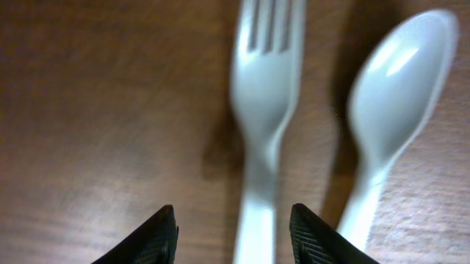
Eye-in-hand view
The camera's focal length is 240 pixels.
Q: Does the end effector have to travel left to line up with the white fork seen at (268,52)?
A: No
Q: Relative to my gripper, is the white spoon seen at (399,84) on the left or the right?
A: right
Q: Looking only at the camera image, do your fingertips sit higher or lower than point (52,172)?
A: Lower
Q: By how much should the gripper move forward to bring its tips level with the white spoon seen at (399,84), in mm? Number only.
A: 22
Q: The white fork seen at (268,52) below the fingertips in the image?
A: No
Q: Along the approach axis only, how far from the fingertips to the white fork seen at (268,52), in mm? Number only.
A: 27
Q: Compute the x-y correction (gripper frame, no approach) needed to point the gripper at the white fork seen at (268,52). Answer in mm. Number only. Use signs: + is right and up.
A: [14, 59]
